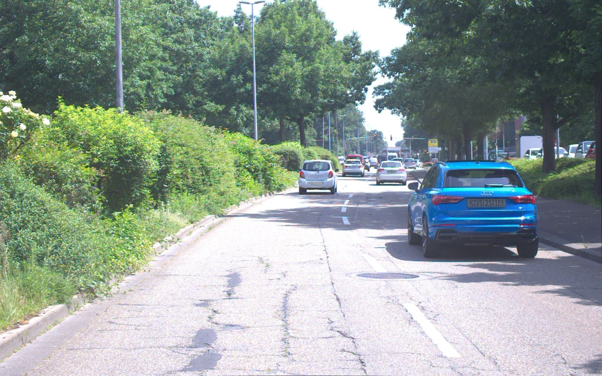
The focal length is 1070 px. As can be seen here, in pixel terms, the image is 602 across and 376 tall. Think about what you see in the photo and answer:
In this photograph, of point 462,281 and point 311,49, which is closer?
point 462,281

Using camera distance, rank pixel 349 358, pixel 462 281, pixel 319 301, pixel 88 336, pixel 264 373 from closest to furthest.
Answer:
pixel 264 373, pixel 349 358, pixel 88 336, pixel 319 301, pixel 462 281

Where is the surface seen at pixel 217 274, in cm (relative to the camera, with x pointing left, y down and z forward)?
(110, 121, 1447)

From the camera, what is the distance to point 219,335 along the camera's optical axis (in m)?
9.37

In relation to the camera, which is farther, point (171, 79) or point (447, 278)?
point (171, 79)

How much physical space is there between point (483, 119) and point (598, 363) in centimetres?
5204

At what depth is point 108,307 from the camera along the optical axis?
11.1 meters

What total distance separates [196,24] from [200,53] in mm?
4171

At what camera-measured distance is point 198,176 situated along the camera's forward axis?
2835 centimetres

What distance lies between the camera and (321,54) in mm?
77516

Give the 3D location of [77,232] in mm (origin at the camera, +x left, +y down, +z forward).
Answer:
(2401, 522, 11636)

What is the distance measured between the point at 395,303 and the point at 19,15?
1989 inches

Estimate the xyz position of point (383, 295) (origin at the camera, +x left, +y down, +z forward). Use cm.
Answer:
(-97, 127, 1226)

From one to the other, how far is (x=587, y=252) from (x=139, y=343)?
35.8ft

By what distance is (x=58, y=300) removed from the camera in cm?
1040

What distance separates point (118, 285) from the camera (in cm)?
1233

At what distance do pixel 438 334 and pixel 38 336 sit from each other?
3.49 metres

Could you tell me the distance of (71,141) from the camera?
54.2 feet

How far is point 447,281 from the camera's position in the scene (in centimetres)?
1383

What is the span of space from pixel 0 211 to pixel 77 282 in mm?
1106

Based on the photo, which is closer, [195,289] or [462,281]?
[195,289]

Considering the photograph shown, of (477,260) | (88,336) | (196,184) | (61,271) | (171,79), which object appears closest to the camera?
(88,336)

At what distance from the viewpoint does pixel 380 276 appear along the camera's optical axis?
14.3 meters
